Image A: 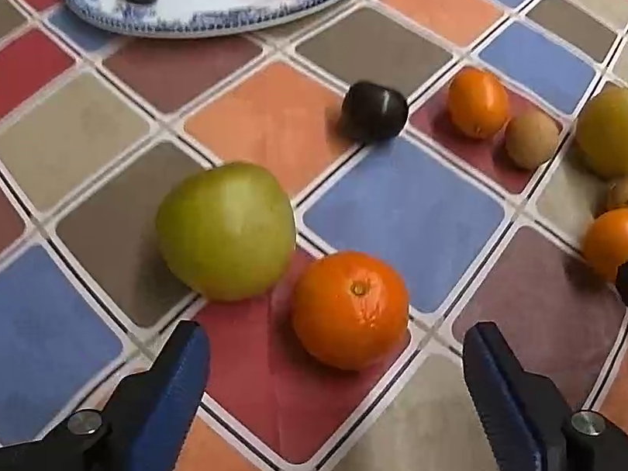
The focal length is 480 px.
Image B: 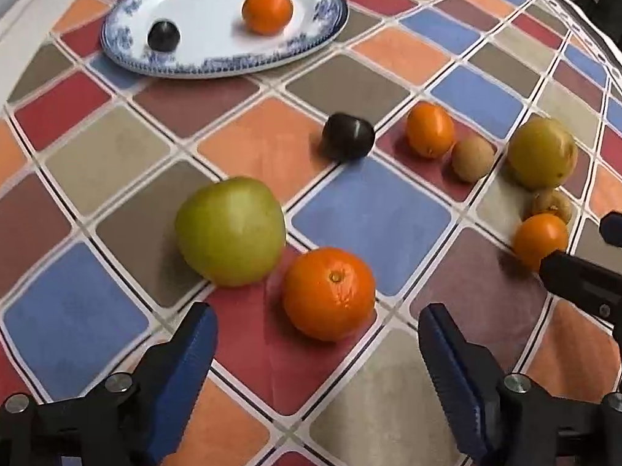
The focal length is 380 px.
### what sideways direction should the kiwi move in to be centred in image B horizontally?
Left.

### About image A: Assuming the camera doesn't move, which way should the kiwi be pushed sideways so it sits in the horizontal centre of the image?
Left.

